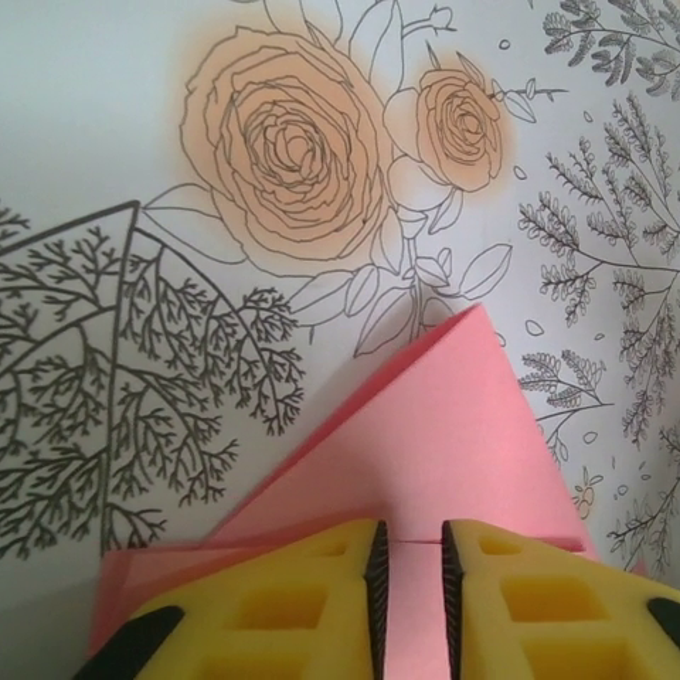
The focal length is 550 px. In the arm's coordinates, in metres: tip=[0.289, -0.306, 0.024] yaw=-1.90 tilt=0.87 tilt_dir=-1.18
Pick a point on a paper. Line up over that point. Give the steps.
Paper: at (441, 439)
Spot straight below the gripper: (386, 533)
Offset right in the image ≈ 0.013 m
Offset up in the image ≈ 0.016 m
Image right, in the arm's axes = (cos(yaw), sin(yaw)) = (cos(-1.90), sin(-1.90)) = (-0.323, -0.946)
Image up, in the arm's axes = (-sin(yaw), cos(yaw)) = (0.946, -0.323)
Move = offset right × image right + offset up × image up = 0.013 × (-0.323, -0.946) + 0.016 × (0.946, -0.323) = (0.011, -0.017) m
Goal = tip + move = (0.289, -0.306) + (0.011, -0.017) = (0.300, -0.323) m
Length of the move = √(0.011² + (-0.017)²) = 0.02025 m
Already lined up (within 0.02 m)? 0.02025 ≥ 0.02, so no
